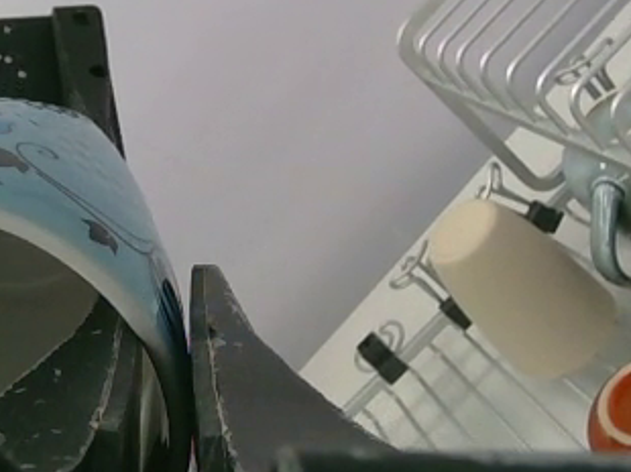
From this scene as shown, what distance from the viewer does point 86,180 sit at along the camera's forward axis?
128 millimetres

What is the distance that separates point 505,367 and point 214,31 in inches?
16.25

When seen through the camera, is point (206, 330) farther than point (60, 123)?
No

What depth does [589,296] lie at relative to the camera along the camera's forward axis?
51.7cm

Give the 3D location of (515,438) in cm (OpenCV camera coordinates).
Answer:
(13.4, 13.7, 58.1)

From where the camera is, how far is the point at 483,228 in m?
0.50

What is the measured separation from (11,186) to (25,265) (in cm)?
7.6

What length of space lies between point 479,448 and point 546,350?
113mm

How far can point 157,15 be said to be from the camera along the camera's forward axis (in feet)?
2.49

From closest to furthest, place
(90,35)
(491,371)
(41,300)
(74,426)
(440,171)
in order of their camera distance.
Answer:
1. (74,426)
2. (41,300)
3. (90,35)
4. (491,371)
5. (440,171)

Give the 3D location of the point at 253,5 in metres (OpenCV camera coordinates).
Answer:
(-0.062, -0.231, 0.785)

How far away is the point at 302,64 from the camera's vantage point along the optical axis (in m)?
0.82

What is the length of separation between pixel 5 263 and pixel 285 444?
12.3 centimetres

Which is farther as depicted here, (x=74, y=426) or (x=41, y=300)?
(x=41, y=300)

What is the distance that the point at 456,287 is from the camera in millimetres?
510

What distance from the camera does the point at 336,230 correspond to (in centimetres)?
88.0

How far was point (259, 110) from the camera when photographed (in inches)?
32.20
